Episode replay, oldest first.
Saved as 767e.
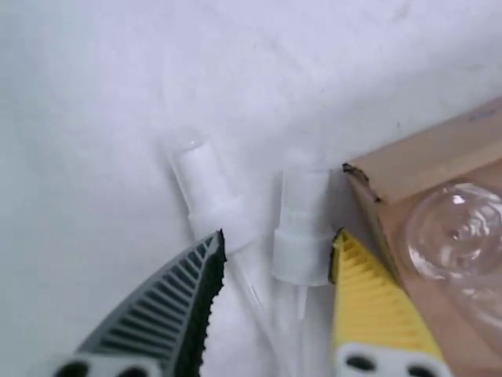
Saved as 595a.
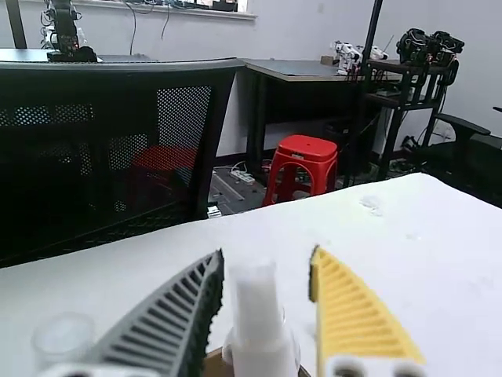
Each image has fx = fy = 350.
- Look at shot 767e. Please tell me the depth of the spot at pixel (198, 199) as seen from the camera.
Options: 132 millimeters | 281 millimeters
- 132 millimeters
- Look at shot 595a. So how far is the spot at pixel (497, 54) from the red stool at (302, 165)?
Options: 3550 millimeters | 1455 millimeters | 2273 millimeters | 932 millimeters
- 1455 millimeters
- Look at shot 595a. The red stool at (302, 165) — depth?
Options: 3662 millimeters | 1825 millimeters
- 1825 millimeters
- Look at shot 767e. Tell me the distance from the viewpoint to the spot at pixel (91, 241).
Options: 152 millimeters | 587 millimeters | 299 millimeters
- 152 millimeters
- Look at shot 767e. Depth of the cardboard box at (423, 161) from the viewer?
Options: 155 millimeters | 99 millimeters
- 99 millimeters
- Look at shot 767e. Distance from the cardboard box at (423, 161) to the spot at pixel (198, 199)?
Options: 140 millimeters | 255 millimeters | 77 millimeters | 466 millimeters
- 77 millimeters
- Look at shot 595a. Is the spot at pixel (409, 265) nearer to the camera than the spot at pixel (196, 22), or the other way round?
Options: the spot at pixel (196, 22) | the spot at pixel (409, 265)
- the spot at pixel (409, 265)
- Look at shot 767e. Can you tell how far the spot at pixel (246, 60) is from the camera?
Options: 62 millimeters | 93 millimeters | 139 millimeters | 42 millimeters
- 139 millimeters
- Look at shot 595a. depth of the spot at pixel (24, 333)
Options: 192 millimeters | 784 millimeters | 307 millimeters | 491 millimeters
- 307 millimeters
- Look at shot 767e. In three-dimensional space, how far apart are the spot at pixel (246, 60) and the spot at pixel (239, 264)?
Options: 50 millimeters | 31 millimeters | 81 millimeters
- 81 millimeters
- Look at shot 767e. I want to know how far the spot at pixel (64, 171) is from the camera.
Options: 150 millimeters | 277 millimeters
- 150 millimeters
